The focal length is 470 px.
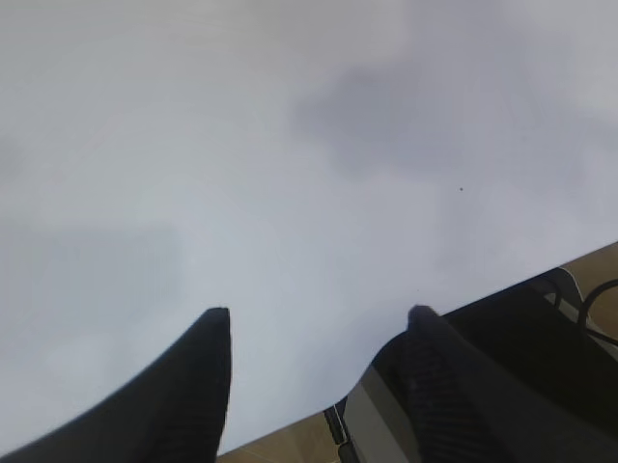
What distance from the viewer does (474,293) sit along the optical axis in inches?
11.98

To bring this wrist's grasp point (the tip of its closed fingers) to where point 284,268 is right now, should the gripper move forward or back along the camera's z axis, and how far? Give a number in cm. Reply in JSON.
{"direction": "forward", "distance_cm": 17.9}

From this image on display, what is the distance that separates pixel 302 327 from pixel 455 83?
18.5cm

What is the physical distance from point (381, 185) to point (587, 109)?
0.472 feet

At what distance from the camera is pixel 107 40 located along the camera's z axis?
0.30 meters

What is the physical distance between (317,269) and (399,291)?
0.05 m

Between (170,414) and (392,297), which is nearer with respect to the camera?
(170,414)

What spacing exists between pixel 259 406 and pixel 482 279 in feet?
0.53

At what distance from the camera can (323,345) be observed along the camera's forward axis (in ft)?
0.98

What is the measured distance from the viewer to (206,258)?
0.976 ft

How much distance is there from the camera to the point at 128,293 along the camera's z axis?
0.29 meters

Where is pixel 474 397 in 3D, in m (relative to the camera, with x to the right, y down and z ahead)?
(0.027, 0.030, 0.078)

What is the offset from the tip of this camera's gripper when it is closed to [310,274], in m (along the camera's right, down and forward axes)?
(-0.002, 0.005, 0.179)

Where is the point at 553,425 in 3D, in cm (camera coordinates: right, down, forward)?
(3.5, 3.0, 7.0)

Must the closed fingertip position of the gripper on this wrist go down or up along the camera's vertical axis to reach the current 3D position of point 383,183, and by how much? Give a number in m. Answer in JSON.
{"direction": "up", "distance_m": 0.053}

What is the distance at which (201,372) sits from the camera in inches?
3.62

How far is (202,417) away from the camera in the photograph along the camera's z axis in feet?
0.31

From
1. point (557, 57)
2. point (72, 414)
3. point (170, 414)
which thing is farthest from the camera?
point (557, 57)

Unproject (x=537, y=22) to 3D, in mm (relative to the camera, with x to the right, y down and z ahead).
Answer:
(149, -127, 313)

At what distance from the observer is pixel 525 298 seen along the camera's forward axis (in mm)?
725

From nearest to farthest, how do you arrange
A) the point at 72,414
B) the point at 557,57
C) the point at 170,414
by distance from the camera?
the point at 170,414 < the point at 72,414 < the point at 557,57

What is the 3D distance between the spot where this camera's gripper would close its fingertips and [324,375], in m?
0.19

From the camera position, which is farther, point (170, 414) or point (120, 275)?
point (120, 275)

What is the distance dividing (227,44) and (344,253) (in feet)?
0.50

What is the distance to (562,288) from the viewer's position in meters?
0.94

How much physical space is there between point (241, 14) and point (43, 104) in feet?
0.45
